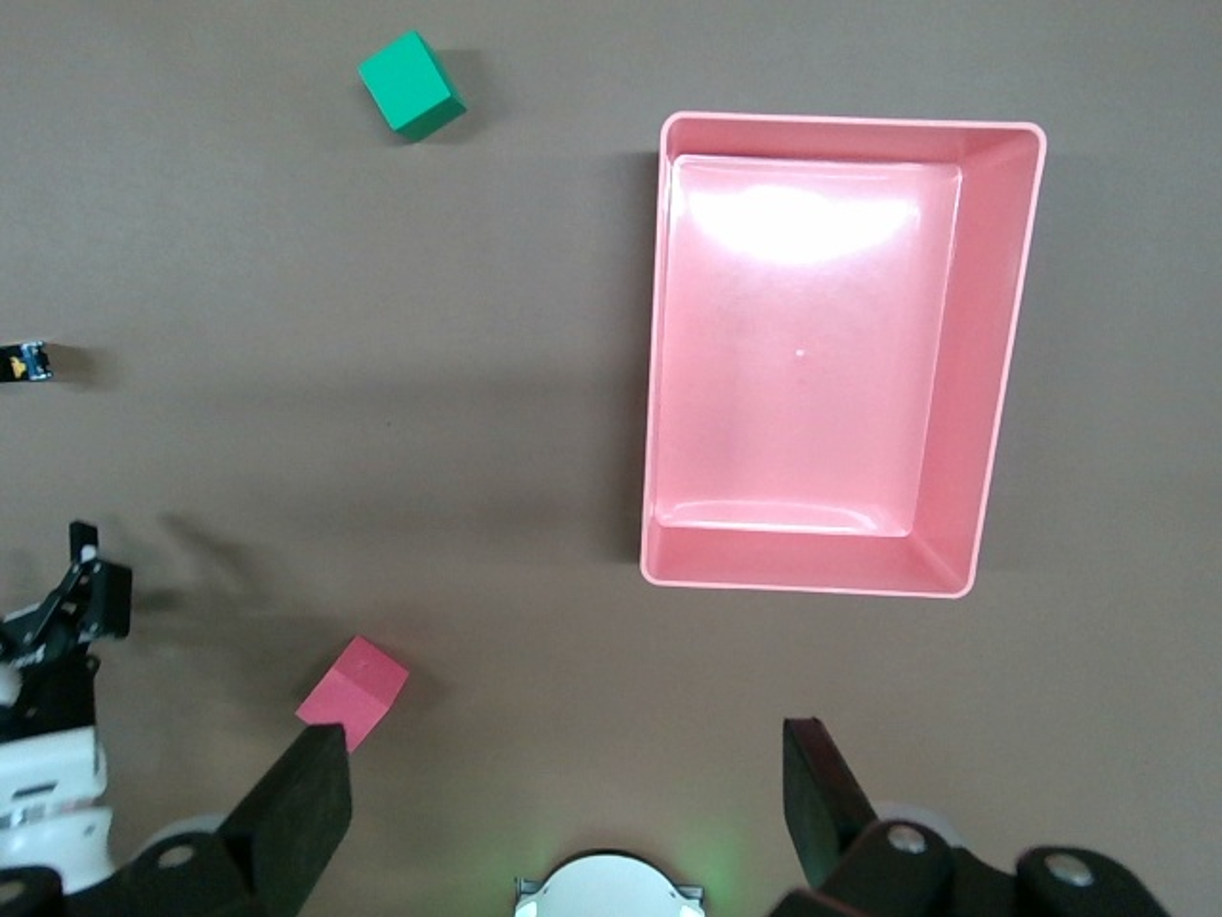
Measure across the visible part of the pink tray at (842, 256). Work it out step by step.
Real size ≈ 32.7 cm
Edges: (832, 590), (854, 119)
Size in pixels = sqrt((854 - 832)^2 + (590 - 119)^2) = 472 px
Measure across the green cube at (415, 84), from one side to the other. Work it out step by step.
Real size ≈ 5.2 cm
Edges: (379, 107), (442, 69)
Size in pixels = sqrt((442 - 379)^2 + (107 - 69)^2) = 74 px
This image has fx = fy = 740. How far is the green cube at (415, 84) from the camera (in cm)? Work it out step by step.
Distance = focal length * real size / size in pixels = 740 * 5.2 / 74 = 52.0 cm
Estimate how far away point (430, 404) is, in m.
0.622
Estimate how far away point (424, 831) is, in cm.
73.2
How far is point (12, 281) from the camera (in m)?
0.610
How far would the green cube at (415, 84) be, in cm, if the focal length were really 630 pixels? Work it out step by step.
Distance = focal length * real size / size in pixels = 630 * 5.2 / 74 = 44.3 cm
